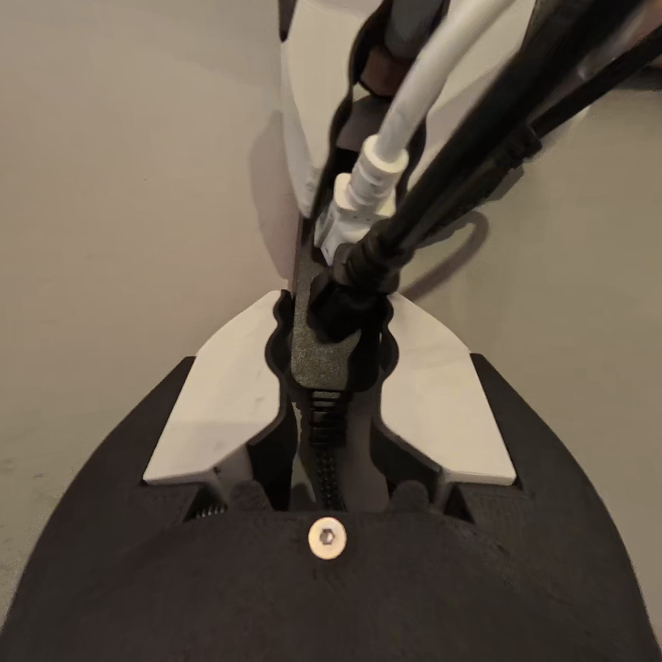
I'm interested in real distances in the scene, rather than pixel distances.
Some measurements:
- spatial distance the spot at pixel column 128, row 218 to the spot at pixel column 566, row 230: 0.253 m
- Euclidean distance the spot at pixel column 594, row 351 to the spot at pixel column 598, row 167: 0.134 m
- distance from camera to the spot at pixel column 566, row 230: 0.196 m
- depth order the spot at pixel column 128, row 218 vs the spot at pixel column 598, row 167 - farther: the spot at pixel column 598, row 167
